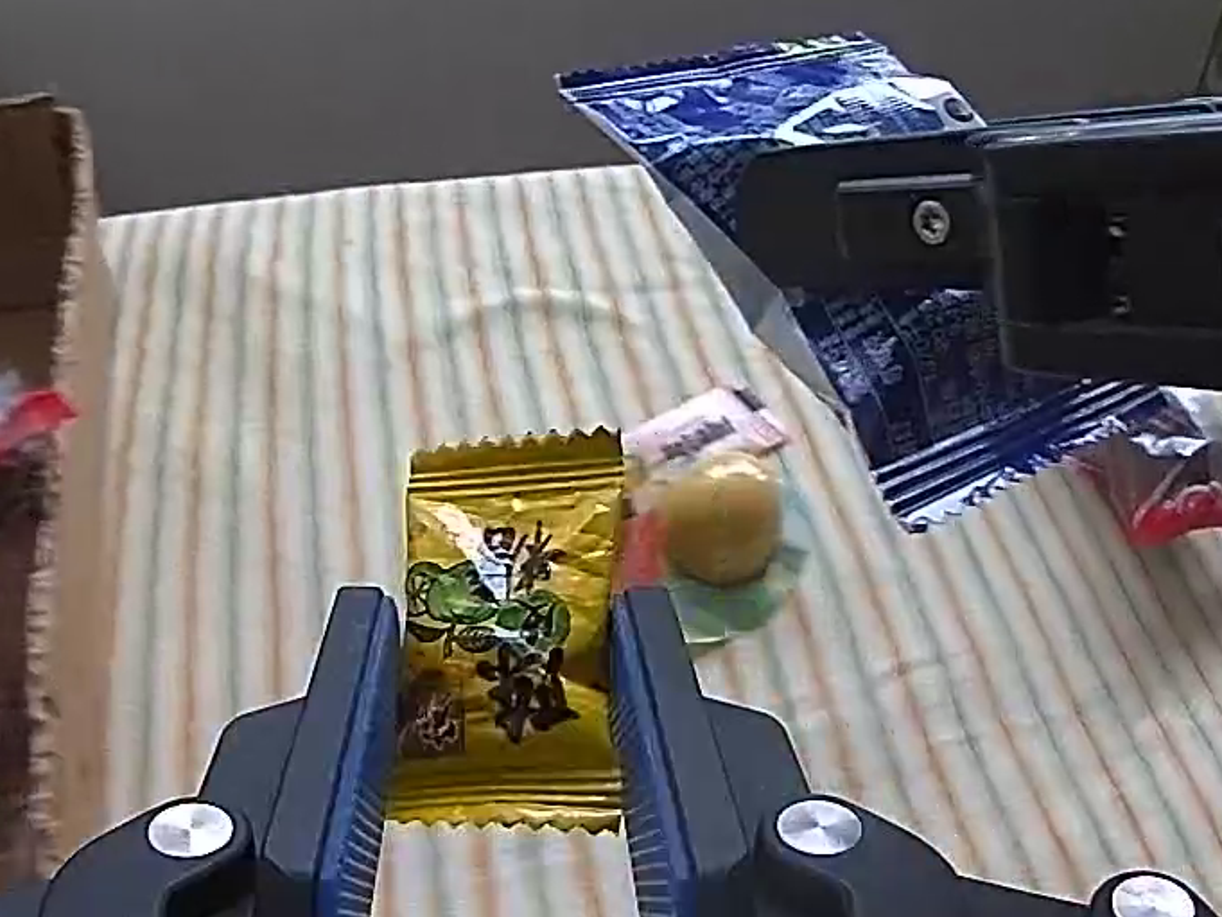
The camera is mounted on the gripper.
Does nudging the gold snack packet seen at [510, 632] toward the right edge of the picture mean closing in on the red-ended packet seen at [1188, 489] sideways?
A. yes
B. no
Answer:
A. yes
If this scene were split into depth-ordered layers for compositing, would the layer for the gold snack packet seen at [510, 632] sit above the layer for the red-ended packet seen at [1188, 489]?
A. yes
B. no
Answer:
A. yes
With a barrier placed midway between the gold snack packet seen at [510, 632] and the red-ended packet seen at [1188, 489], which side of it in the image, left or right, would the arm reach to grab the red-ended packet seen at [1188, 489]?
A. left
B. right
Answer:
B. right
